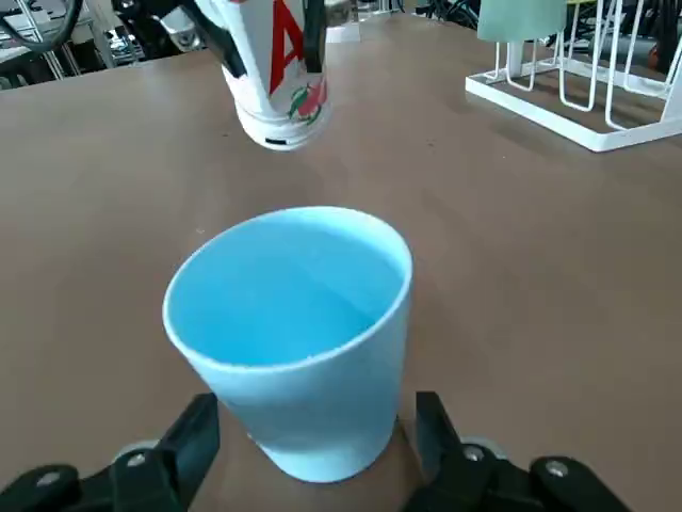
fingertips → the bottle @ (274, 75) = 14cm
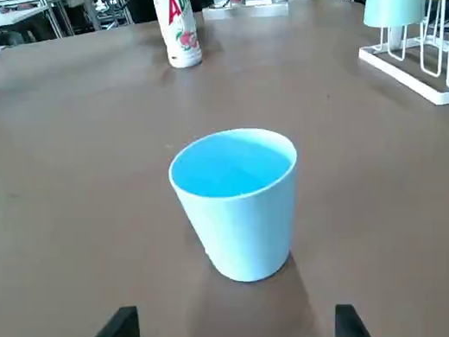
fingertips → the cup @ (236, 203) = 5cm
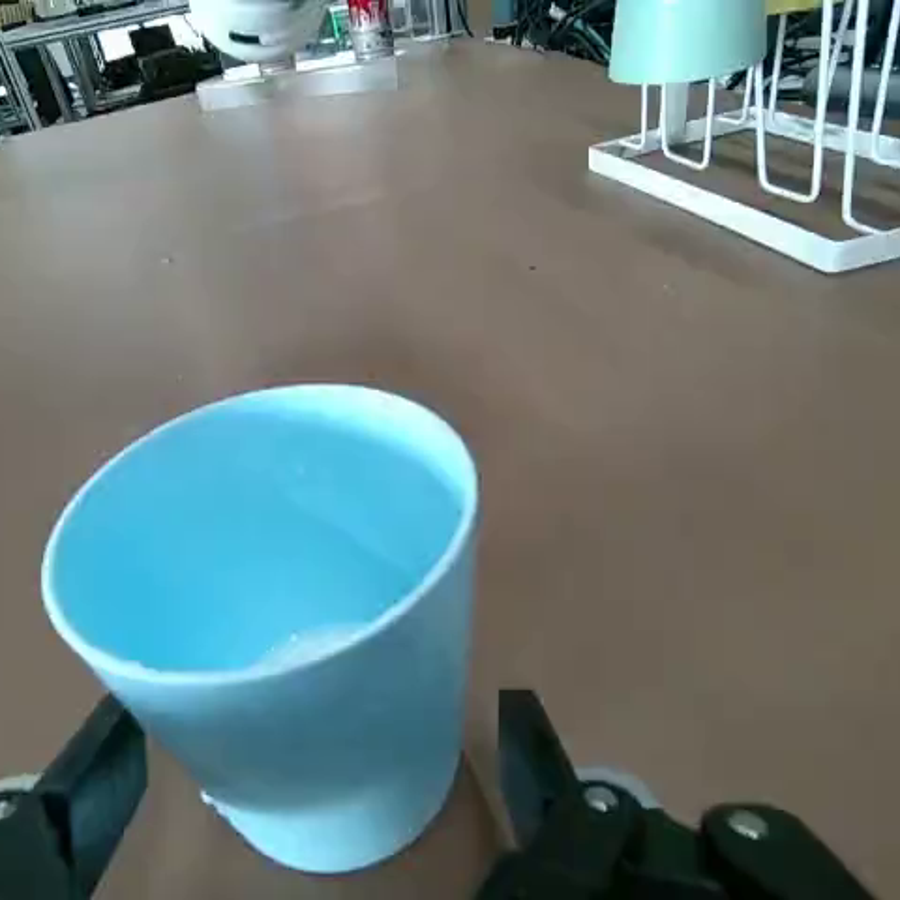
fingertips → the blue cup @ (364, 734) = 4cm
